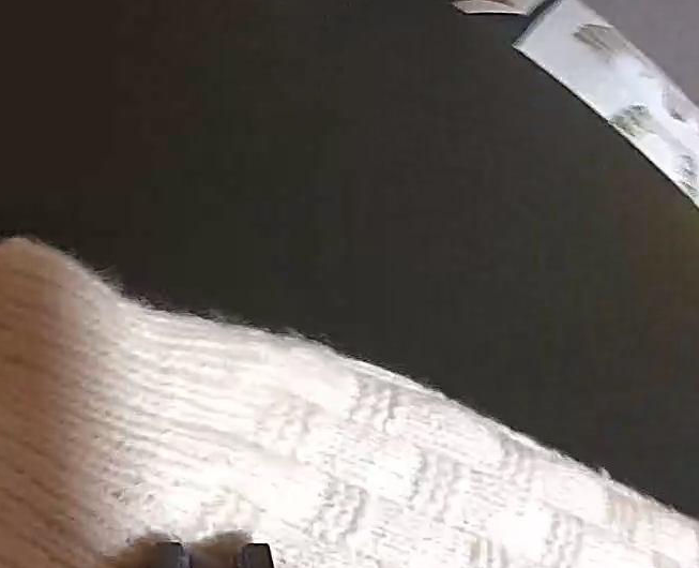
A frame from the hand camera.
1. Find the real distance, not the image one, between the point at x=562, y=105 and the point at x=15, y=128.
25.6 centimetres.
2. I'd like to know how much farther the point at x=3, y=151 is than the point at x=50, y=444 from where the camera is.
5.0 centimetres.
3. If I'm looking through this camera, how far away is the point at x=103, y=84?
19.7 centimetres.
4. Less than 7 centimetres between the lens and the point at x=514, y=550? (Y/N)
N.
